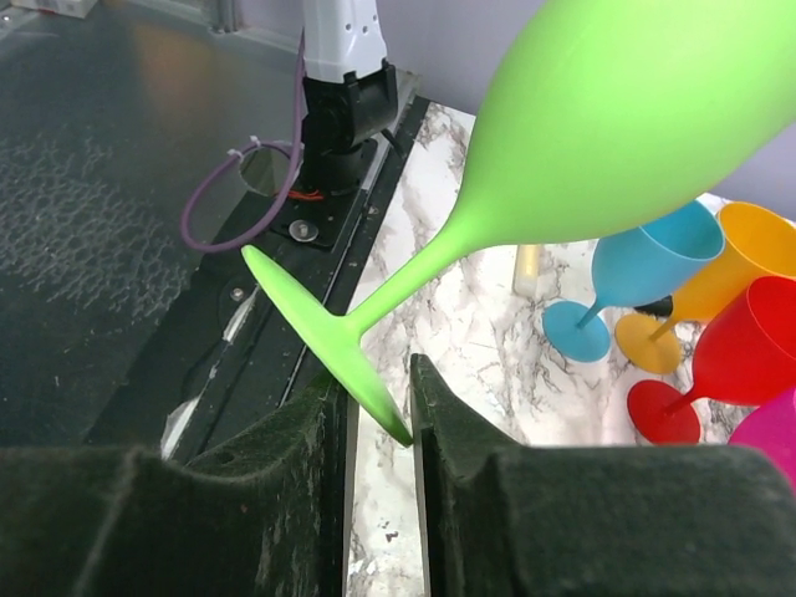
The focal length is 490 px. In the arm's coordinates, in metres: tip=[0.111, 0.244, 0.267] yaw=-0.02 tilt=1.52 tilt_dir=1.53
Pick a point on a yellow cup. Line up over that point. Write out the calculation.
Yellow cup: pixel (761, 239)
Where the gripper would land: (317, 539)
Error right in the picture ≈ 0.355 m
Error up in the picture ≈ 0.222 m
Picture right, in the arm's axes = (cos(yaw), sin(yaw)) = (cos(-0.02), sin(-0.02)) = (1.000, -0.020)
Picture up, in the arm's axes = (-sin(yaw), cos(yaw)) = (0.020, 1.000)
Move = error right * picture right + error up * picture up = 0.355 * (1.000, -0.020) + 0.222 * (0.020, 1.000) = (0.359, 0.215) m
Goal = tip + move = (0.111, 0.244) + (0.359, 0.215) = (0.470, 0.459) m
Distance to move = sqrt(0.359^2 + 0.215^2) = 0.418 m
Lined up to begin with (within 0.02 m)? 0.418 >= 0.02, so no
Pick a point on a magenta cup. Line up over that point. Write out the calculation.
Magenta cup: pixel (766, 429)
Where the gripper would land: (317, 539)
Error right in the picture ≈ 0.270 m
Error up in the picture ≈ 0.043 m
Picture right, in the arm's axes = (cos(yaw), sin(yaw)) = (cos(-0.02), sin(-0.02)) = (1.000, -0.020)
Picture up, in the arm's axes = (-sin(yaw), cos(yaw)) = (0.020, 1.000)
Move = error right * picture right + error up * picture up = 0.270 * (1.000, -0.020) + 0.043 * (0.020, 1.000) = (0.271, 0.038) m
Goal = tip + move = (0.111, 0.244) + (0.271, 0.038) = (0.382, 0.282) m
Distance to move = sqrt(0.271^2 + 0.038^2) = 0.274 m
Lined up to begin with (within 0.02 m)? 0.274 >= 0.02, so no
